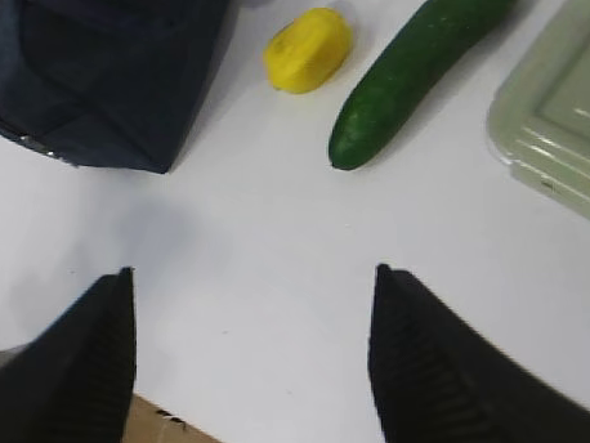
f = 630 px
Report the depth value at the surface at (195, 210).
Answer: 49.1 cm
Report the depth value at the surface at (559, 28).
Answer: 34.6 cm
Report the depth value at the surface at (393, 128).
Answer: 41.1 cm
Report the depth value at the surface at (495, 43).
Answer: 42.0 cm
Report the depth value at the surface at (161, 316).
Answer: 47.4 cm
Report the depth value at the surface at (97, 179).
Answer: 55.1 cm
